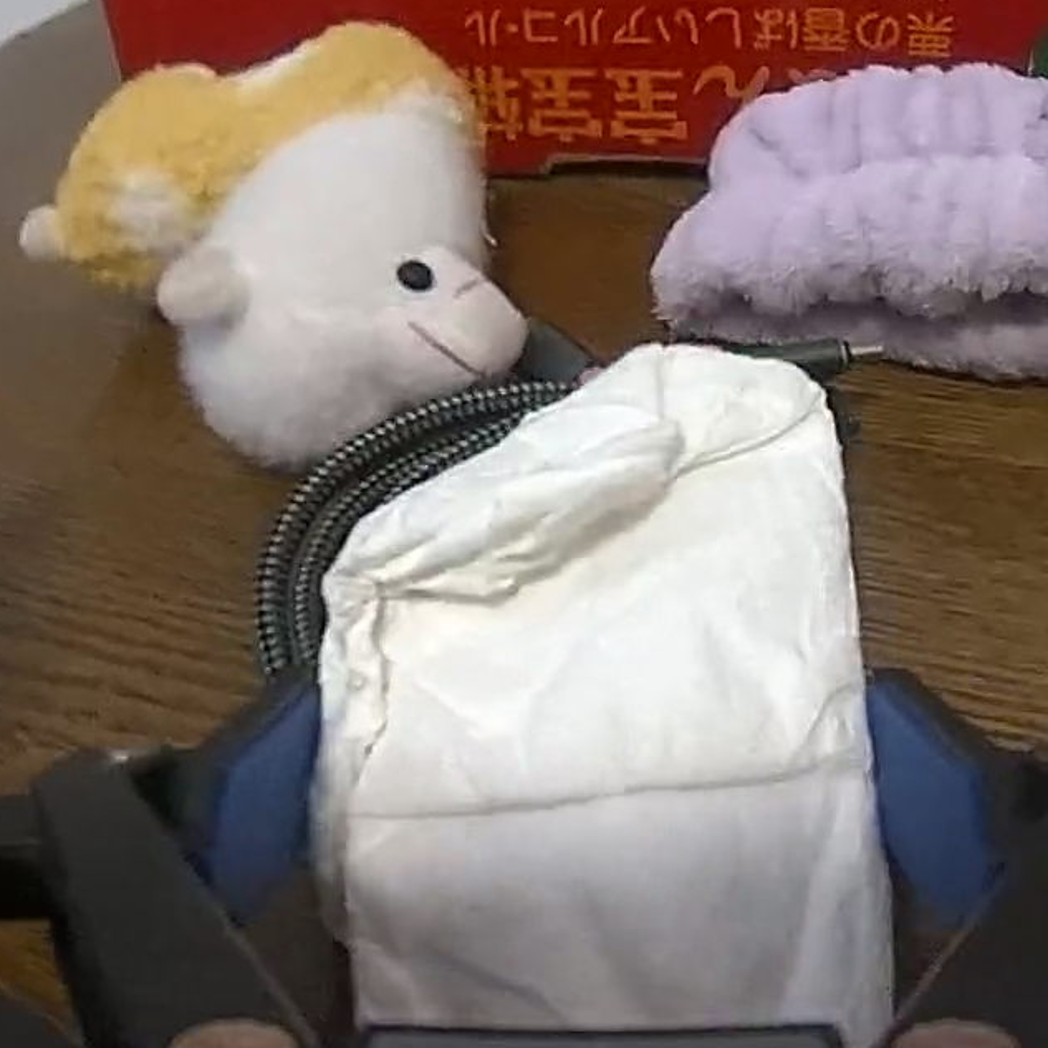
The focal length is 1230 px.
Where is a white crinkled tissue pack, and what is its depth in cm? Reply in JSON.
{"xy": [600, 666], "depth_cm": 11.9}
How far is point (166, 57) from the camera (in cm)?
33.3
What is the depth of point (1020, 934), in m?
0.067
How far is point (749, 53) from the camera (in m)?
0.288
